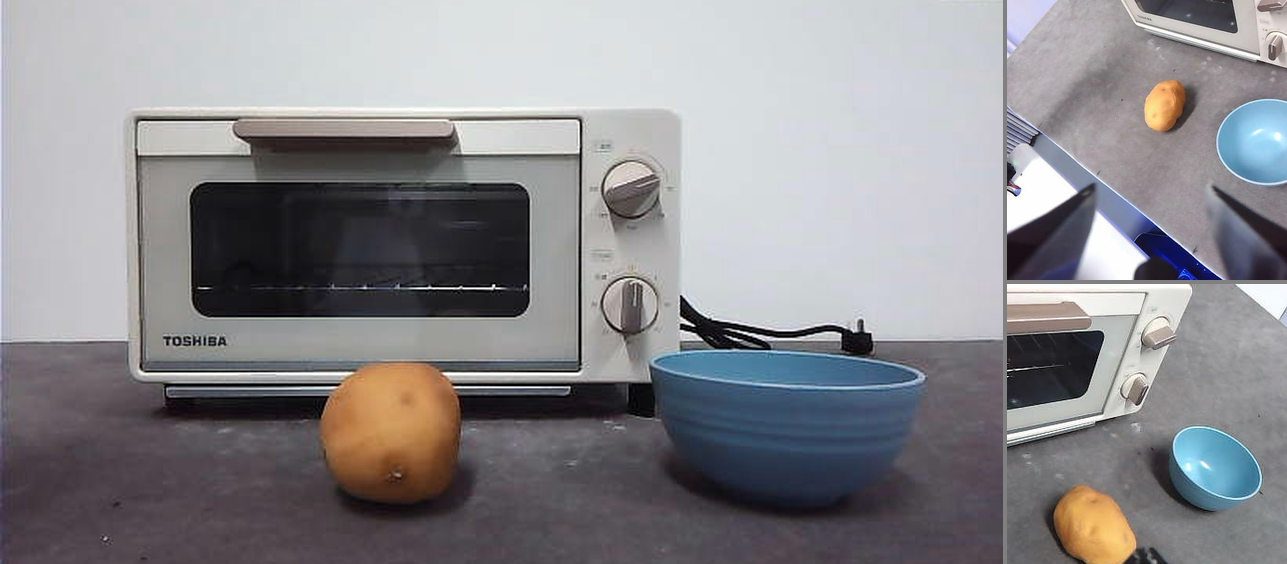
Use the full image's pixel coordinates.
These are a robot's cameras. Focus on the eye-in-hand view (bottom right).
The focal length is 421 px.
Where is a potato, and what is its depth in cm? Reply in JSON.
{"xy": [1093, 527], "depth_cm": 40.3}
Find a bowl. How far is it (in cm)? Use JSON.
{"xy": [1215, 467], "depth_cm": 57.0}
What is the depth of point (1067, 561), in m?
0.42
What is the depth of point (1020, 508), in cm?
44.3
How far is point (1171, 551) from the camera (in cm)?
47.5
